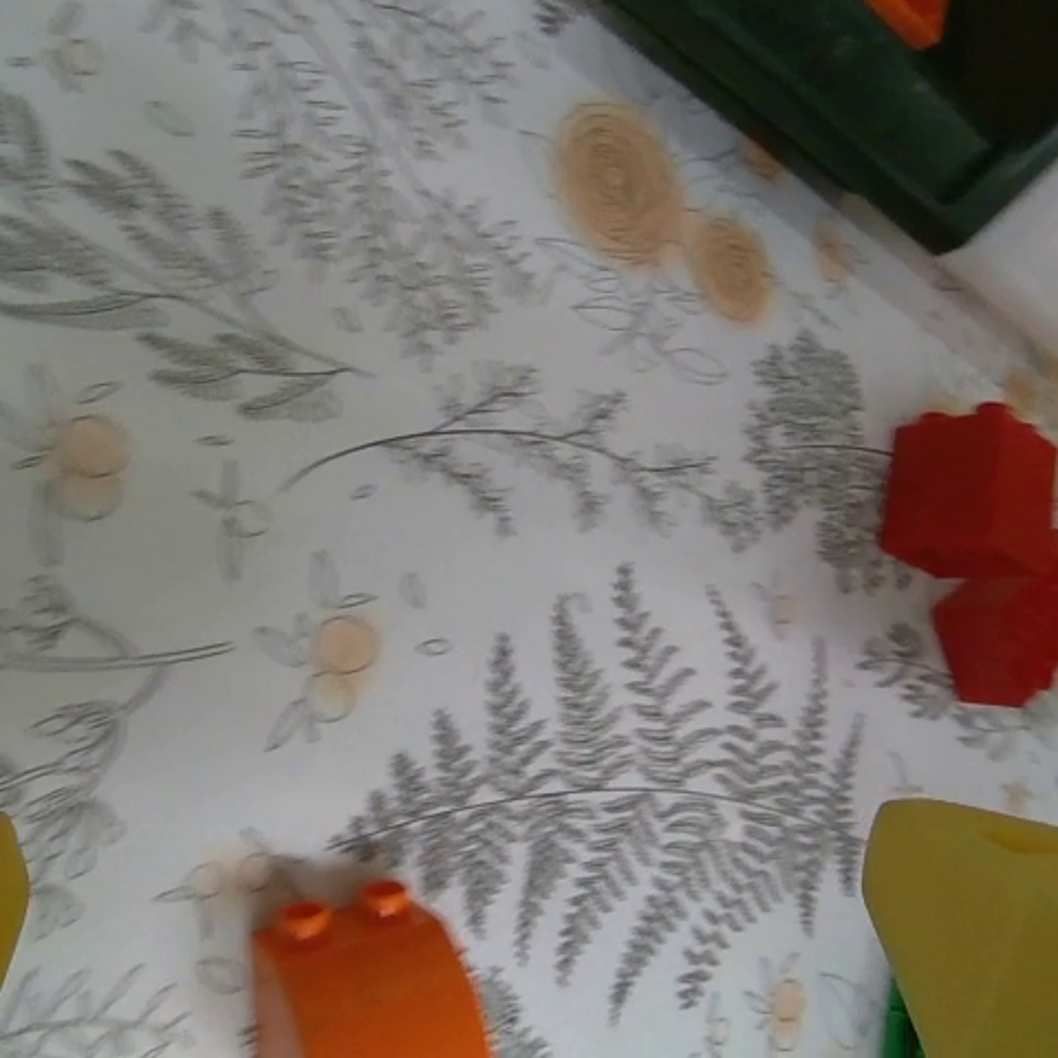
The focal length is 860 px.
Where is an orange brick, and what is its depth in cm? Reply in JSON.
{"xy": [371, 995], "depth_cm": 13.8}
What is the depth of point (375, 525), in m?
0.169
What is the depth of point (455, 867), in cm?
17.3
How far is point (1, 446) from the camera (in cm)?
13.7
